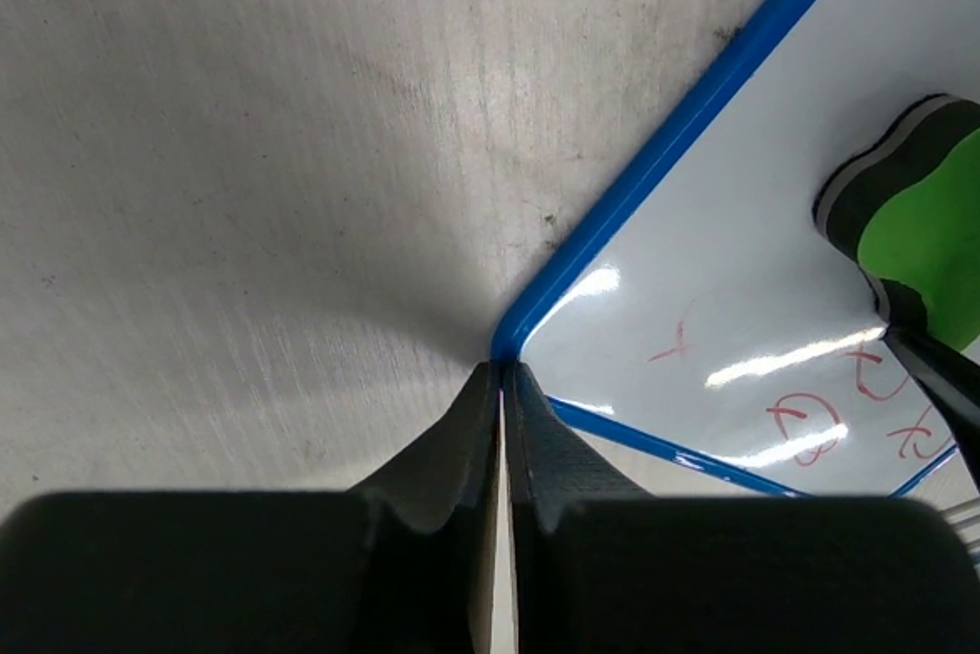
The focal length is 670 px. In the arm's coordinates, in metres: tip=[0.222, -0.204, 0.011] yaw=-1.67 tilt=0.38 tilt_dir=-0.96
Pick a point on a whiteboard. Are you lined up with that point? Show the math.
Whiteboard: pixel (696, 330)
Where the gripper would land: (479, 365)
Offset right in the image ≈ 0.055 m
Offset up in the image ≈ 0.000 m
Image right, in the arm's axes = (cos(yaw), sin(yaw)) = (cos(-1.67), sin(-1.67)) = (-0.099, -0.995)
Image up, in the arm's axes = (-sin(yaw), cos(yaw)) = (0.995, -0.099)
Move = offset right × image right + offset up × image up = 0.055 × (-0.099, -0.995) + 0.000 × (0.995, -0.099) = (-0.005, -0.055) m
Target = tip + move = (0.222, -0.204) + (-0.005, -0.055) = (0.217, -0.259) m
Length of the move = √((-0.005)² + (-0.055)²) = 0.055 m
Lined up (within 0.02 m)? 0.055 ≥ 0.02, so no
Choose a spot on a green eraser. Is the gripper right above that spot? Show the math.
Green eraser: pixel (923, 208)
Where the gripper would land: (479, 365)
Offset right in the image ≈ 0.094 m
Offset up in the image ≈ 0.037 m
Image right, in the arm's axes = (cos(yaw), sin(yaw)) = (cos(-1.67), sin(-1.67)) = (-0.099, -0.995)
Image up, in the arm's axes = (-sin(yaw), cos(yaw)) = (0.995, -0.099)
Move = offset right × image right + offset up × image up = 0.094 × (-0.099, -0.995) + 0.037 × (0.995, -0.099) = (0.028, -0.097) m
Target = tip + move = (0.222, -0.204) + (0.028, -0.097) = (0.250, -0.301) m
Length of the move = √(0.028² + (-0.097)²) = 0.101 m
Lined up (within 0.02 m)? 0.101 ≥ 0.02, so no
